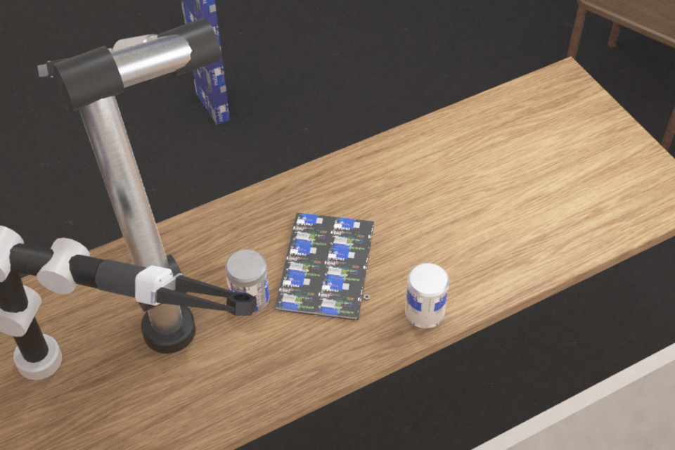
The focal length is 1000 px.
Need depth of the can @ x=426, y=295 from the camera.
1.76 meters.

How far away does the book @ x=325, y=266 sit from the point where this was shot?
1.92 meters.

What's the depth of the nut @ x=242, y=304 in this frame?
1.46 meters.

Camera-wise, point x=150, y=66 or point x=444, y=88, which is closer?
Point x=150, y=66.

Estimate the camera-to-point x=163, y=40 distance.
1.57 meters.

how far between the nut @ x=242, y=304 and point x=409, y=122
0.84 meters.

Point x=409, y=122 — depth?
2.17 meters.

